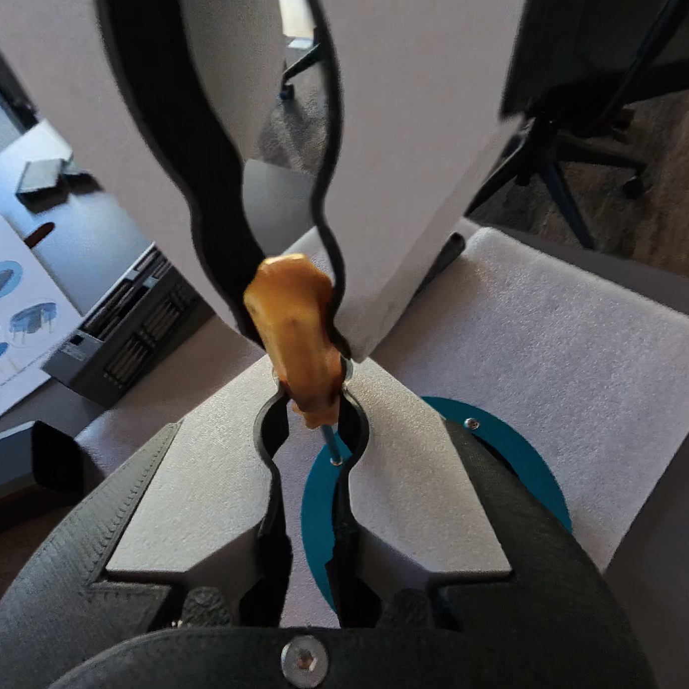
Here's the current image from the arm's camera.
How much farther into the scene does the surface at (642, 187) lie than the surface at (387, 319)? Looks like 1.210 metres.
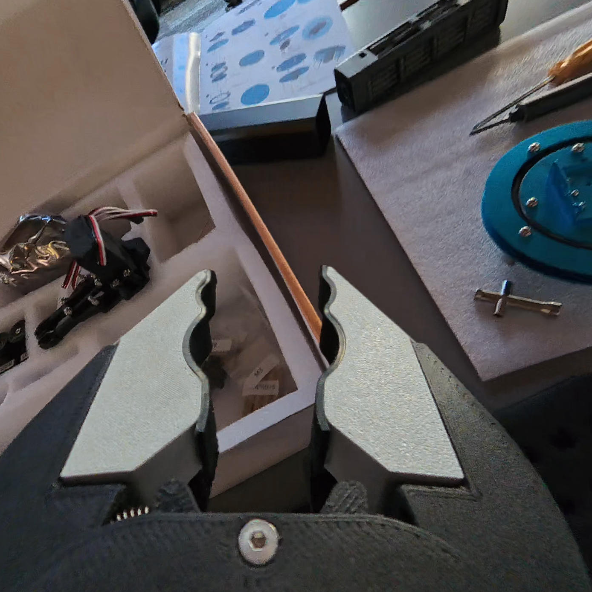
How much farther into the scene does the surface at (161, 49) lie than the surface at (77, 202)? Looks like 0.247 metres.
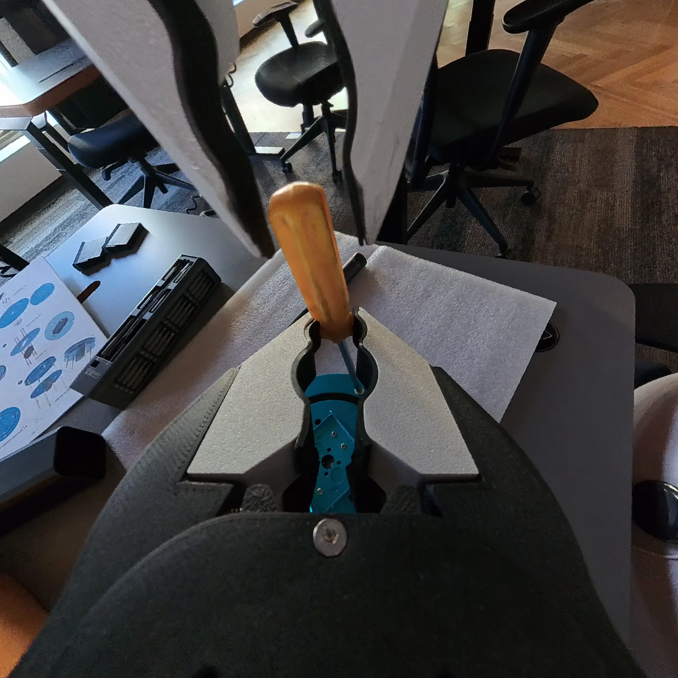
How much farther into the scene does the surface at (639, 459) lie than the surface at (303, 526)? Looks like 0.144 metres.
